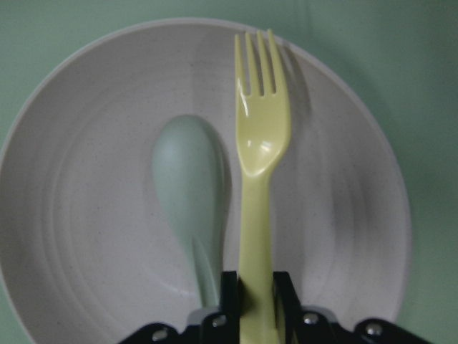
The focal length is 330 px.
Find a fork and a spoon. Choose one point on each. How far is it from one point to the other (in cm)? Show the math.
Fork: pixel (259, 179), depth ≈ 15.8 cm
Spoon: pixel (189, 194), depth ≈ 15.8 cm
Difference in the image plane ≈ 3.4 cm
Depth difference = 15.8 - 15.8 = 0.0 cm
Distance = √(difference in the image plane² + depth difference²) = √(3.4² + 0.0²) = 3.4 cm
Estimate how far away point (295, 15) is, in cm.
16.3
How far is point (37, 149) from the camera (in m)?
0.168
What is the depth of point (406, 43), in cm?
15.8
